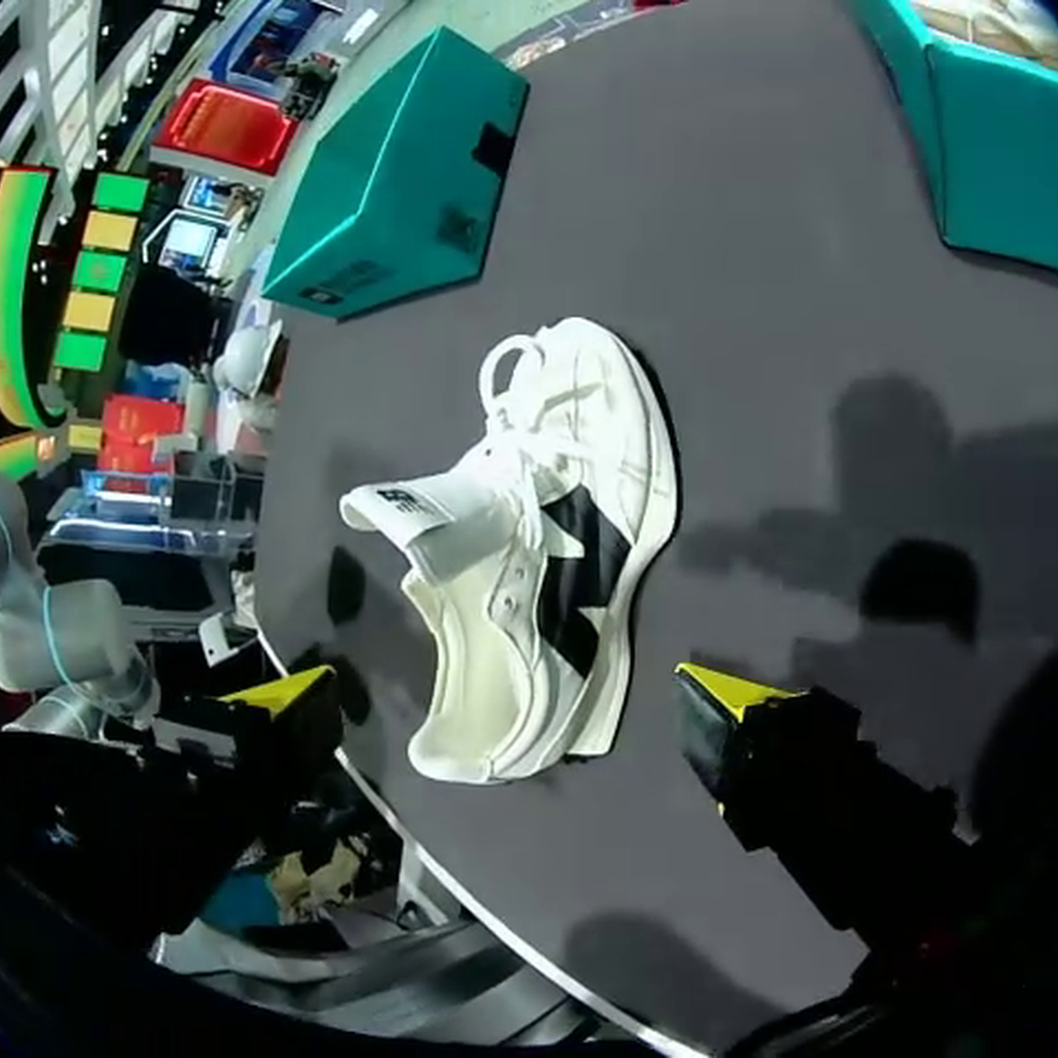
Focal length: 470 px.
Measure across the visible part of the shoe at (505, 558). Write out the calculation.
Real span ~ 16.1 cm
Endpoints: (401, 588), (677, 511)
Apparent span = sqrt((677 - 401)**2 + (588 - 511)**2) = 287 px
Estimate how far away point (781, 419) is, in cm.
22.2
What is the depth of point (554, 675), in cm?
22.7
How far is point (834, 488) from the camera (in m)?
0.20
